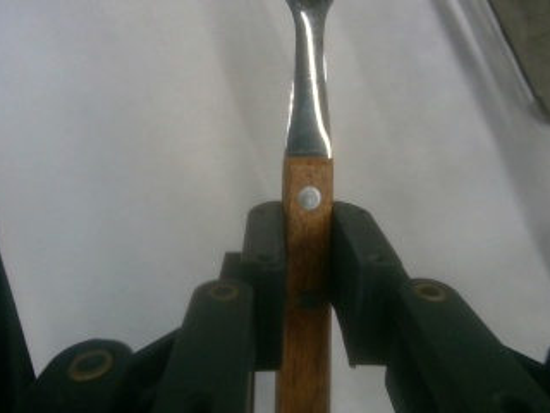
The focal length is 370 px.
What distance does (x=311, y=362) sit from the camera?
0.085m

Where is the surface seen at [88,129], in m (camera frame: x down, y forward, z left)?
(-0.034, 0.166, 0.084)

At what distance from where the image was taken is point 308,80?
0.280 feet

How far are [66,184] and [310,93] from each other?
0.420 ft

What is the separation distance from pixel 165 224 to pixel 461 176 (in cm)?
12.9

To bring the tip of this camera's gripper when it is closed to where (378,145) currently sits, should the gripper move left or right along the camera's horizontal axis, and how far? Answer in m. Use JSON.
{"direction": "right", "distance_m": 0.037}

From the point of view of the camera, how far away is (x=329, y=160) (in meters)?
0.083

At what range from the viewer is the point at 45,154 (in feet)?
0.542

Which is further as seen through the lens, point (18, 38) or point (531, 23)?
point (18, 38)

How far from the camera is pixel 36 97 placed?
169mm

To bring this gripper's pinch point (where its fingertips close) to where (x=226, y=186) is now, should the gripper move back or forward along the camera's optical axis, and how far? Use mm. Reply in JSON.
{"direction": "forward", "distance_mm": 50}

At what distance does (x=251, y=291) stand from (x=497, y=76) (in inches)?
6.35

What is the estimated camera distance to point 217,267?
0.521 feet

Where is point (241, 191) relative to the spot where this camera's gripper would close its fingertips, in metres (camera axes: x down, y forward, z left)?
(-0.013, 0.050, 0.023)

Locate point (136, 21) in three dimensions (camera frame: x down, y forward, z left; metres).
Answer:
(-0.086, 0.173, 0.064)

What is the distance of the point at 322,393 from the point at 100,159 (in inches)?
5.30

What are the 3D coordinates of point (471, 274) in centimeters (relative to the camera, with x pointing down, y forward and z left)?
(2.9, 15.7, -8.3)

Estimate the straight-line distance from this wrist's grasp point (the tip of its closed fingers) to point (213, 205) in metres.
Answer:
0.061

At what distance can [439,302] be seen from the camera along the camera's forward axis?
64 millimetres

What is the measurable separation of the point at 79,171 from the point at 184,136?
49 millimetres

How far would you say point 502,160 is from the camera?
16.2cm

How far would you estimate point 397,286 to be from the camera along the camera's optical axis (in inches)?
2.68

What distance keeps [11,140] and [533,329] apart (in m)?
0.240
